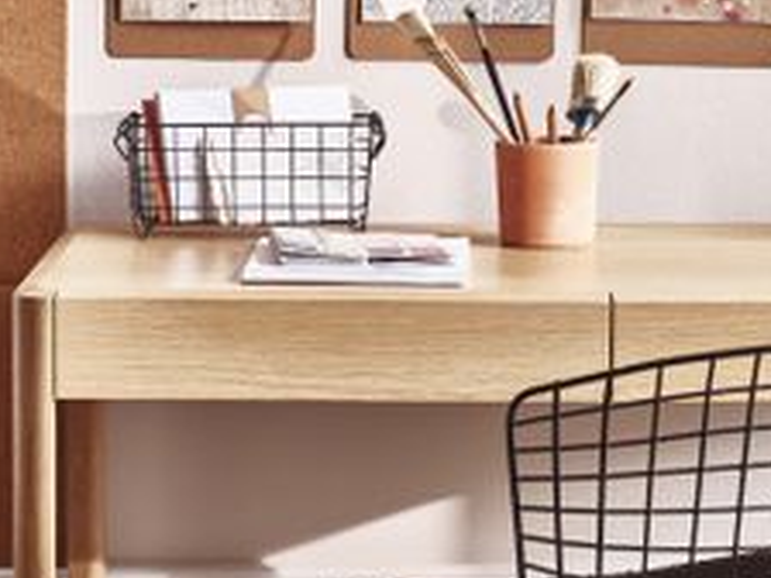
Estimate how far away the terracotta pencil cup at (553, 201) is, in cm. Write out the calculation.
Opposite edges: (545, 141), (545, 249)
Real size parallel to the image plane ≈ 13.0 cm
Apparent size = 249 - 141 = 108 px
Focal length ≈ 2170 px
Distance = focal length × real size / apparent size = 2170 × 13.0 / 108 = 261.2 cm
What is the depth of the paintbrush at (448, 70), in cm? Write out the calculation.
Opposite edges: (405, 12), (512, 144)
Real size parallel to the image plane ≈ 20.5 cm
Apparent size = √((512 - 405)² + (144 - 12)²) = 170 px
Distance = focal length × real size / apparent size = 2170 × 20.5 / 170 = 261.7 cm
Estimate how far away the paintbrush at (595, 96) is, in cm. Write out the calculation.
Opposite edges: (601, 52), (582, 138)
Real size parallel to the image plane ≈ 10.8 cm
Apparent size = √((601 - 582)² + (138 - 52)²) = 88 px
Distance = focal length × real size / apparent size = 2170 × 10.8 / 88 = 266.3 cm
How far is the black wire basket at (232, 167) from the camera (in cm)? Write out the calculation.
Opposite edges: (113, 145), (386, 145)
Real size parallel to the image plane ≈ 33.5 cm
Apparent size = 386 - 113 = 273 px
Distance = focal length × real size / apparent size = 2170 × 33.5 / 273 = 266.3 cm
